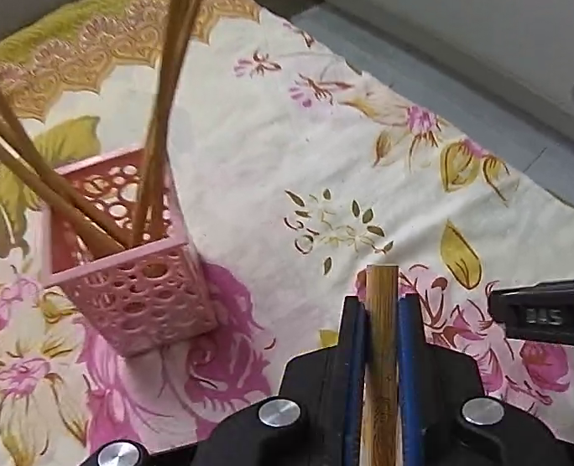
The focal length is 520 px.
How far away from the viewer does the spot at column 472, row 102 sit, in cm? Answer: It's 87.2 cm away.
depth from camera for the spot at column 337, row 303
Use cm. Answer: Looks like 32.2 cm.
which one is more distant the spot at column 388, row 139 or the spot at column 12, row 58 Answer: Probably the spot at column 12, row 58.
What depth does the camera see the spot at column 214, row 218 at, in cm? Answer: 37.2 cm.
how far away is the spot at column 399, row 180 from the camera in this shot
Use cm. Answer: It's roughly 37.5 cm from the lens.
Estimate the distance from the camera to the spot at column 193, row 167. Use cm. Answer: Roughly 40.2 cm.
